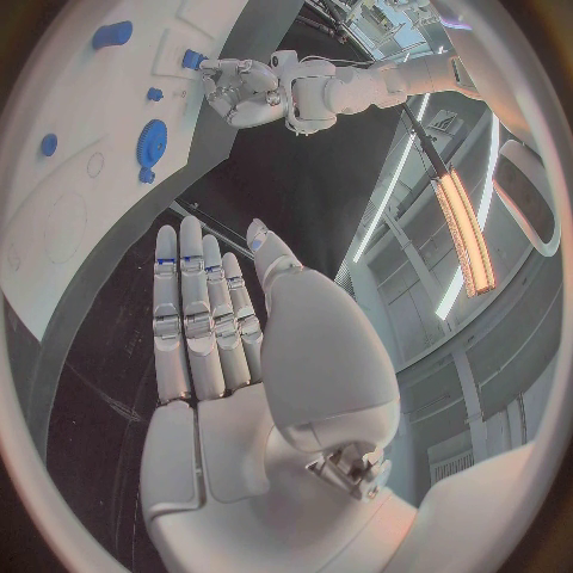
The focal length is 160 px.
1. What depth would a depth sensor at the camera report for the point at (279,183)?
107.8 centimetres
2. distance camera the point at (315,176)
108.8 centimetres
3. Find the distance between the point at (336,185) and the camera.
113.2 centimetres
4. Does the point at (215,159) or the point at (398,230) sit farther from the camera?
the point at (398,230)
5. From the point at (398,230), how far is the point at (315,176)?
194.0 centimetres
6. What is the distance between the camera and the point at (408,263)?
226.2 centimetres
7. what depth is the point at (406,310) at
216.5 centimetres
